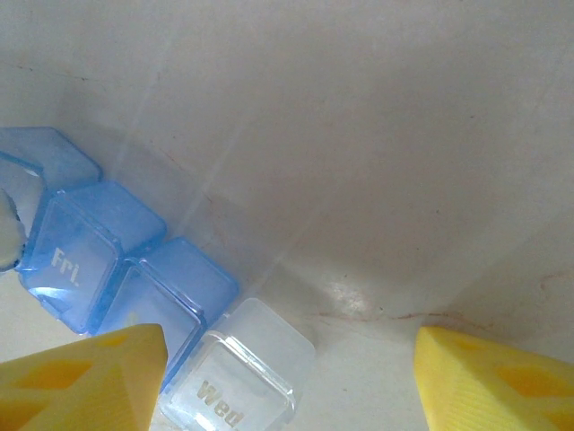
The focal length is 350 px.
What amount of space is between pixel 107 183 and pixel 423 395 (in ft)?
0.346

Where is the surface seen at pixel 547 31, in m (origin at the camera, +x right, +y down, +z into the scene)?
(0.049, -0.034, 0.065)

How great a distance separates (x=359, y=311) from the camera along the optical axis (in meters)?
0.094

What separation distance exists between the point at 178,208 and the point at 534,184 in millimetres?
90

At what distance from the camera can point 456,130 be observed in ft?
0.244

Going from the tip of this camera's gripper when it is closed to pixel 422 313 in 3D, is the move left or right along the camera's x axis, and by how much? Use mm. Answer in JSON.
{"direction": "right", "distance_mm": 33}

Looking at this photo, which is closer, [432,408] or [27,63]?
[432,408]

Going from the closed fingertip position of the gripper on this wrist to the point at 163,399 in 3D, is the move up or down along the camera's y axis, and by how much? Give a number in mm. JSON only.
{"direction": "down", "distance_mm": 18}

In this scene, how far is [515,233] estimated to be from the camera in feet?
0.249

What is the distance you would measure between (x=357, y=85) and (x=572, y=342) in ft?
0.245

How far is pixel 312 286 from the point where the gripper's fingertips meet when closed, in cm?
1.6

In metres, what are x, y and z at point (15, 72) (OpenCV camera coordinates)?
(-0.087, -0.046, 0.113)

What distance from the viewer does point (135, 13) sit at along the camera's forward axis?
0.092 meters

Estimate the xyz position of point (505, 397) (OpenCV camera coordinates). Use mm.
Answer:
(37, 31, 59)

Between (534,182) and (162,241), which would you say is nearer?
(534,182)

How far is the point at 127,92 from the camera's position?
3.94 inches

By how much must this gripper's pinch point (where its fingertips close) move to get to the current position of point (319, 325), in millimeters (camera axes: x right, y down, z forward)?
(8, -3, 5)

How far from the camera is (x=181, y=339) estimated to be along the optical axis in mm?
91

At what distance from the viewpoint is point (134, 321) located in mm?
94

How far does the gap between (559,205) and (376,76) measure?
0.046 m

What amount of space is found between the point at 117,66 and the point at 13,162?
38 mm

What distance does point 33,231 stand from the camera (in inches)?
3.86

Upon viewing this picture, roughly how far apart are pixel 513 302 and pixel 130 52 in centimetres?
11.6

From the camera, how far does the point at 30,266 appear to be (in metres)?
0.101

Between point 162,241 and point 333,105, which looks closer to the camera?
point 333,105
